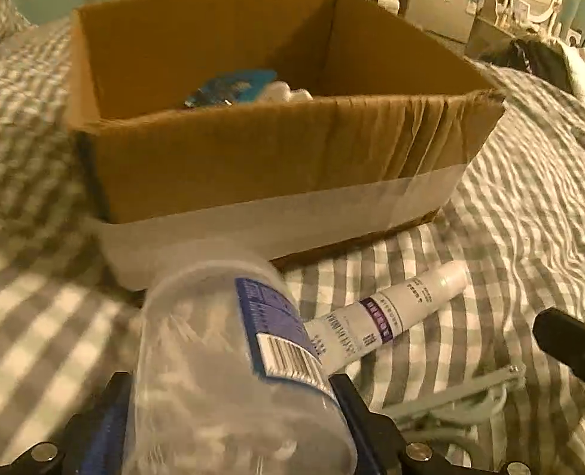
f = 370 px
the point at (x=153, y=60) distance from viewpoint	24.5 centimetres.
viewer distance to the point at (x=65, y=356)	11.0 centimetres.
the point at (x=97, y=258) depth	17.4 centimetres.
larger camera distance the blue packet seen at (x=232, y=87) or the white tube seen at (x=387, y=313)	The blue packet.
